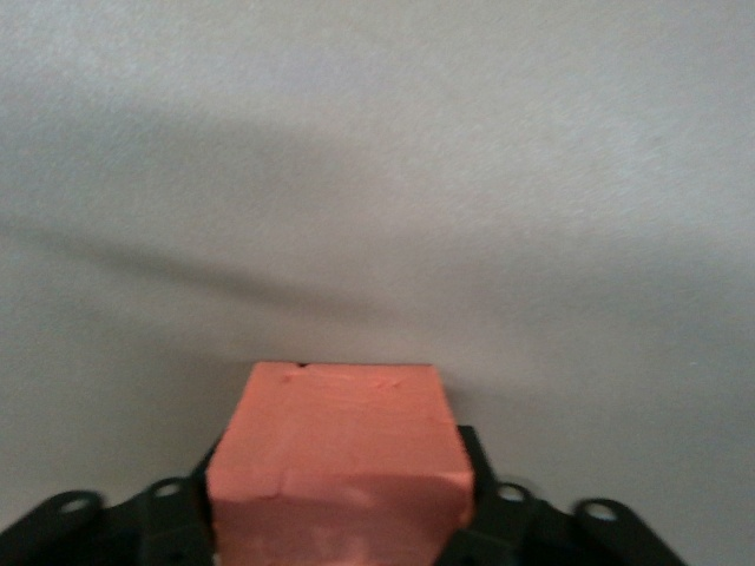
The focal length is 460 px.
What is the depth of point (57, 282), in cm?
14.5
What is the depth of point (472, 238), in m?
0.14
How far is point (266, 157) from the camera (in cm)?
13.6
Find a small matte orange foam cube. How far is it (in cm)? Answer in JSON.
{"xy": [339, 466], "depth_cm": 10.7}
